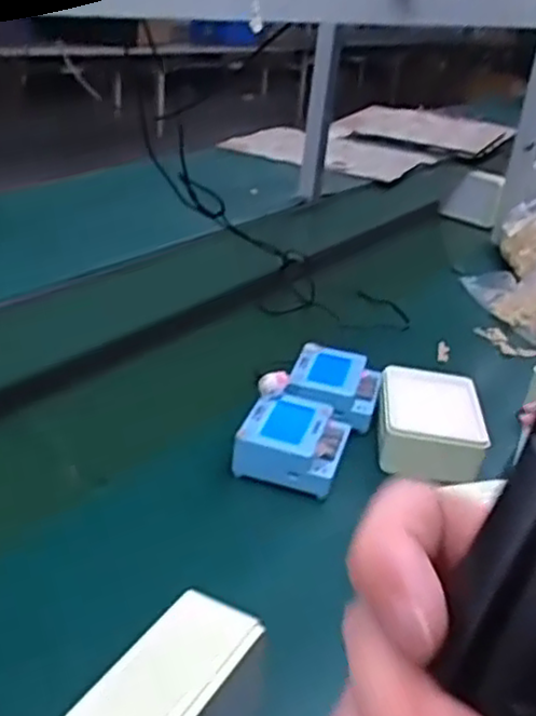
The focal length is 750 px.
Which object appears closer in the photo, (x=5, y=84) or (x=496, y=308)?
(x=496, y=308)

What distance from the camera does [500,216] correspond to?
147.9 cm

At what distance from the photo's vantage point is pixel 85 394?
2.502 ft

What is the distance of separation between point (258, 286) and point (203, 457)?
45.8 cm

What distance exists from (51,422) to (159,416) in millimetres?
108

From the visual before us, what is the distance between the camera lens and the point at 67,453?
0.75 meters

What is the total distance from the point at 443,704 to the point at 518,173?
1.39m

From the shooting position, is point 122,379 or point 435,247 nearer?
point 122,379

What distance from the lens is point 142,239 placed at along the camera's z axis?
1.16 meters

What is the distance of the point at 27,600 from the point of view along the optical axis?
70.5 centimetres

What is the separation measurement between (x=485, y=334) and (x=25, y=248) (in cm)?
71.4

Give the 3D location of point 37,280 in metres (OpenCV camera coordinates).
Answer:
(-0.360, -0.121, 1.180)

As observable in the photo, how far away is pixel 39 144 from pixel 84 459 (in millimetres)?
1692

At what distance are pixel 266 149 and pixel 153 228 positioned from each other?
1098mm

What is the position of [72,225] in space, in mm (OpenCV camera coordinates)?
(-304, -206, 1179)

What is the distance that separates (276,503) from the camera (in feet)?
2.38

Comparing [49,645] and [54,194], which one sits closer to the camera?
[49,645]

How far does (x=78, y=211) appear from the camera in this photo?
117.8 centimetres

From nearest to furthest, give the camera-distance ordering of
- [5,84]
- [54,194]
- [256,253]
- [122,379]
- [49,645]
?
[49,645] < [122,379] < [256,253] < [54,194] < [5,84]

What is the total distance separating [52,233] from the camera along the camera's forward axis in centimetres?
118.3

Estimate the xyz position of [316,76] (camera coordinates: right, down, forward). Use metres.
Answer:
(0.100, -0.578, 1.565)

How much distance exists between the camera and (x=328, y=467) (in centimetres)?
71.2

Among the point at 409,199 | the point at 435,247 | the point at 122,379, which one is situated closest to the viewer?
the point at 122,379
